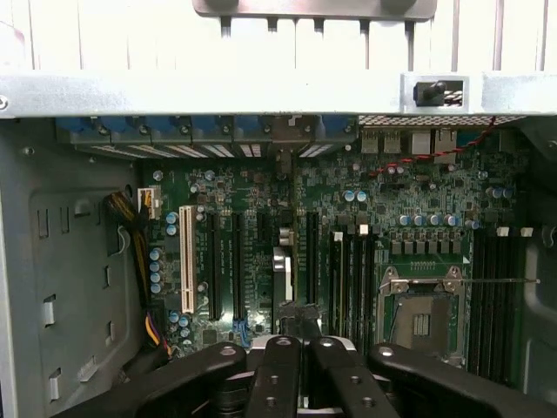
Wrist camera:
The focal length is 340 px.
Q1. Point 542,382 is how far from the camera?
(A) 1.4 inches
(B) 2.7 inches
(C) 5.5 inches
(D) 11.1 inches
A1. D

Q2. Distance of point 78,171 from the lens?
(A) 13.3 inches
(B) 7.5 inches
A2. B

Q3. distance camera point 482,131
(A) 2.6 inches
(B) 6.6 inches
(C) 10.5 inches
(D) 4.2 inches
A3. C

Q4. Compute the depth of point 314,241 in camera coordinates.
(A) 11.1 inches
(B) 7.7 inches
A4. A

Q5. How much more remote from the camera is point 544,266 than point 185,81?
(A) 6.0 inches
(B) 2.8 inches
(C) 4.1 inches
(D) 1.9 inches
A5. A

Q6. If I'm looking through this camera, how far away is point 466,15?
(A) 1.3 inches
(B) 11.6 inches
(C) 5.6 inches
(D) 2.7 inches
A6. B

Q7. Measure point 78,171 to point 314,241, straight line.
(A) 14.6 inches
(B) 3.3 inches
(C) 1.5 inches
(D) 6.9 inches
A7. D

